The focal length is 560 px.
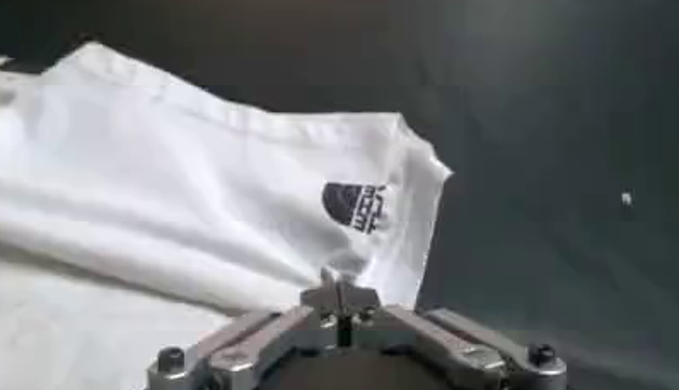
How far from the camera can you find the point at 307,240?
246 mm

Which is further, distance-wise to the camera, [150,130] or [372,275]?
[150,130]

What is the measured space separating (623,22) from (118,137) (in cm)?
38.5

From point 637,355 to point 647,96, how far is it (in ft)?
0.667

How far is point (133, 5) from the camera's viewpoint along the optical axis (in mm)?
378

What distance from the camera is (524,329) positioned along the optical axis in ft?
0.786

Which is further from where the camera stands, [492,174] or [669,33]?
[669,33]

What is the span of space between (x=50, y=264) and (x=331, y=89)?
184 millimetres

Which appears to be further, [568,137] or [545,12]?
[545,12]

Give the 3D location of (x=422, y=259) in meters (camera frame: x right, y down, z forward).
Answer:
(0.036, 0.028, 0.252)

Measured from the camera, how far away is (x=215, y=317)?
0.730ft

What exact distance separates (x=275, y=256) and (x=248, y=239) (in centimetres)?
1.8

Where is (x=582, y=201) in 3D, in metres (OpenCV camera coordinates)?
(0.126, 0.003, 0.295)

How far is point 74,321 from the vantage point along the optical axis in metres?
0.217

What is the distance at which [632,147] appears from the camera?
0.332 m

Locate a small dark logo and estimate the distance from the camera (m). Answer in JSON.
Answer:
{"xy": [354, 201], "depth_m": 0.265}

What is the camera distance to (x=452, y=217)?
277 millimetres

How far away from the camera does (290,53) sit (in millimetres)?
357
